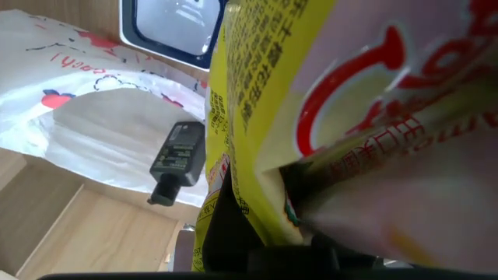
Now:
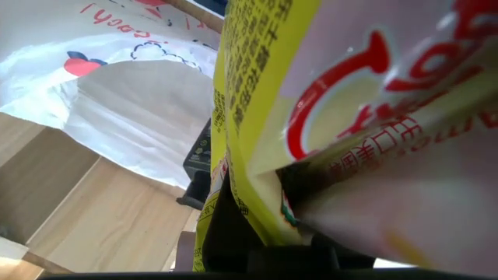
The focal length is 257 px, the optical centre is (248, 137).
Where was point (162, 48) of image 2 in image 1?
[118, 79]
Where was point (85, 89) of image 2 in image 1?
[60, 120]
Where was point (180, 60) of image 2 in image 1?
[134, 86]
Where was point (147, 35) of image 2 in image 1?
[103, 71]
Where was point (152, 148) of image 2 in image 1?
[125, 163]
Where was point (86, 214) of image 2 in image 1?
[73, 240]
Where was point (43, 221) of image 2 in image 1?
[31, 252]
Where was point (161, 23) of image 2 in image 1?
[117, 61]
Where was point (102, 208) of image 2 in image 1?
[88, 233]
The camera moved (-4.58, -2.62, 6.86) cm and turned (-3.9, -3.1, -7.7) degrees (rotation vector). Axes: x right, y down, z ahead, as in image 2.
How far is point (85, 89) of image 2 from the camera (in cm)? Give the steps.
Same point in image 1: (60, 120)
Lens distortion: small
Without the rotation = (60, 120) rotated by (3.9, 3.1, 7.7) degrees = (84, 80)
Parallax in y = 80 - 89 = -9 px, too small to triangulate
Depth ≈ 32.3 cm
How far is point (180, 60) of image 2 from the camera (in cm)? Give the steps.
Same point in image 1: (134, 86)
Lens distortion: small
Without the rotation = (134, 86) rotated by (3.9, 3.1, 7.7) degrees = (157, 55)
Parallax in x = 157 - 180 = -23 px
Pixels from centre = 157 - 248 = -91 px
Depth = (focal length · move right - pixels from centre · move ahead) / parallax = (257 · (-4.58) - (-91) · 6.86) / (-23) = (-1177.06 - (-624.26)) / (-23) = -552.8 / (-23) = 24.0 cm
